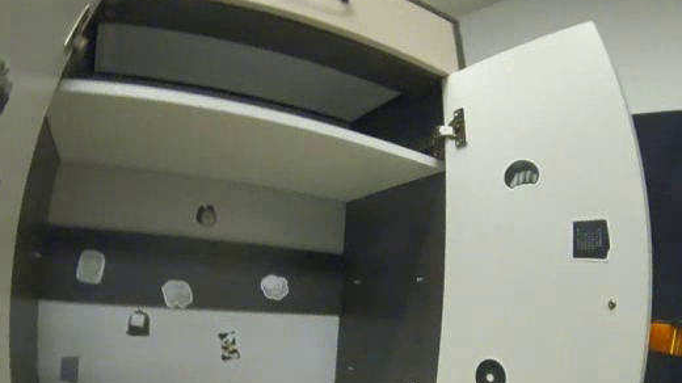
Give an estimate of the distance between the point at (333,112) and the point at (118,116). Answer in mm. 419
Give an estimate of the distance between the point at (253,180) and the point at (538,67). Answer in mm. 437
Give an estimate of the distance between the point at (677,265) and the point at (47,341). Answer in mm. 1583
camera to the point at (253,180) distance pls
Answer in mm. 635
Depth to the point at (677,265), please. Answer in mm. 1012
